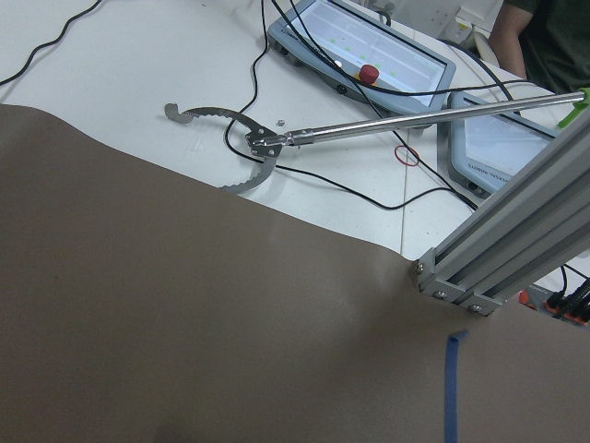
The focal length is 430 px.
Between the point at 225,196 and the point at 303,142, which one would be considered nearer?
the point at 225,196

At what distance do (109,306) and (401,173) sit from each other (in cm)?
45.4

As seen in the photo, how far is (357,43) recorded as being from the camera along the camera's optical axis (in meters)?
0.742

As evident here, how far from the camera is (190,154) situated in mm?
505

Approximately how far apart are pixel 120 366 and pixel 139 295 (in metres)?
0.046

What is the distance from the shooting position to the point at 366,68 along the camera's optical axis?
664 millimetres

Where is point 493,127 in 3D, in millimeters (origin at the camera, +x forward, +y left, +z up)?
(711, -329, 159)

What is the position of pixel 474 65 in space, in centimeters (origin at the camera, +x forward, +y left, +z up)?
(91.7, -38.3, 34.0)

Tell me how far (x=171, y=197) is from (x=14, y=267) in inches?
4.42

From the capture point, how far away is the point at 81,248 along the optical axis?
0.929ft

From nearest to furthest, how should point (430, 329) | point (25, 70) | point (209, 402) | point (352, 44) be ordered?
1. point (209, 402)
2. point (430, 329)
3. point (25, 70)
4. point (352, 44)

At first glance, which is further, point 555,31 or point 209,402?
point 555,31

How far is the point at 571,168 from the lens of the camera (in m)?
0.247

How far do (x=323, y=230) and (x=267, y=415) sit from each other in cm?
15.5

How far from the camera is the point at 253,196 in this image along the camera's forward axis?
49.8 cm

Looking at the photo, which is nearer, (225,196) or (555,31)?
(225,196)

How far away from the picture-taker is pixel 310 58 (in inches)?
25.79

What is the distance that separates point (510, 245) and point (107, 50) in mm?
539

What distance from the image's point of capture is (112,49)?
1.871 ft

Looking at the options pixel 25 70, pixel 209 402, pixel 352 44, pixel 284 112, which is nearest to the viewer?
pixel 209 402

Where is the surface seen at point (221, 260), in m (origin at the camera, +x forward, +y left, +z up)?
(0.312, 0.054, -0.027)

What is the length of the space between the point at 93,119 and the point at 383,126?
36.9 centimetres

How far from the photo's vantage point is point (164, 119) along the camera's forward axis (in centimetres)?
52.6
